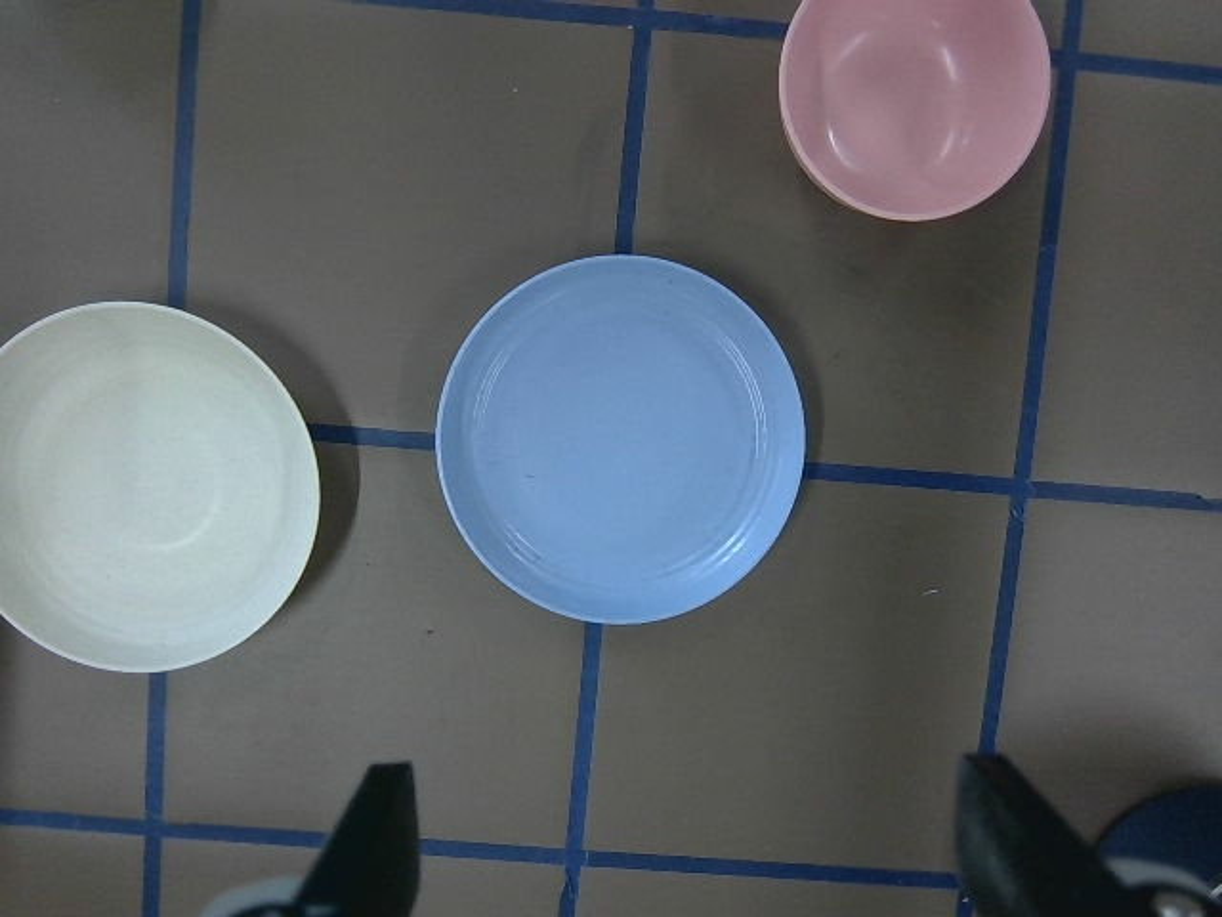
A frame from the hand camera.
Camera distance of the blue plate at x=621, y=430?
The depth is 19.8 in.
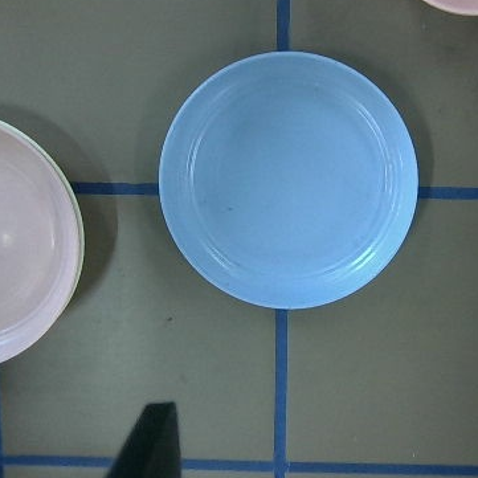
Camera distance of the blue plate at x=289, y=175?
The depth is 19.5 in.
